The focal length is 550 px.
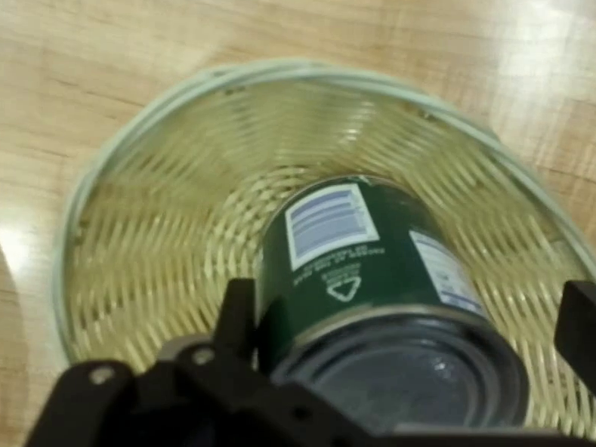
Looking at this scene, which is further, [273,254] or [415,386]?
[273,254]

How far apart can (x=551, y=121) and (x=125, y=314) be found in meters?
0.17

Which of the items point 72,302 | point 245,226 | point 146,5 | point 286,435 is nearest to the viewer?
point 286,435

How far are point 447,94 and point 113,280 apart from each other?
5.23 inches

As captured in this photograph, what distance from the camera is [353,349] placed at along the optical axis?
129 millimetres

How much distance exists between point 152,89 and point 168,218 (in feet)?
0.15

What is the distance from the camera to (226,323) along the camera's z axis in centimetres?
12.9

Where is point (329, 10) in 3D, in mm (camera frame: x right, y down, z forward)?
(11, -72, 190)

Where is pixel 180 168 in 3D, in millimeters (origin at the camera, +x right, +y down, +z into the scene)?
(-36, -17, 173)

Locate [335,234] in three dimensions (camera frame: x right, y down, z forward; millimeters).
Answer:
(10, 3, 156)

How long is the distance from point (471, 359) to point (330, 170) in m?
0.09

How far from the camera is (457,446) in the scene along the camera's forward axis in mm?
90

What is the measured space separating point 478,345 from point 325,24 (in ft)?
0.39

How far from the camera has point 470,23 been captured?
19.4 cm

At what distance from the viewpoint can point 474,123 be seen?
15.0 cm

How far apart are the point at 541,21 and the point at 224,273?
14.6 cm

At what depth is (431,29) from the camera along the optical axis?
0.636ft

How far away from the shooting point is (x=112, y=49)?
0.625 ft

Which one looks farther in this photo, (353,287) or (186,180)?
(186,180)

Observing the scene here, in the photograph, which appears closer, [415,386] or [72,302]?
[415,386]

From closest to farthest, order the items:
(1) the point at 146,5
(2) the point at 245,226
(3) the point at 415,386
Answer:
(3) the point at 415,386 → (1) the point at 146,5 → (2) the point at 245,226

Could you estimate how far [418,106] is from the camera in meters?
0.15

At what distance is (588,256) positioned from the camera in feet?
0.54
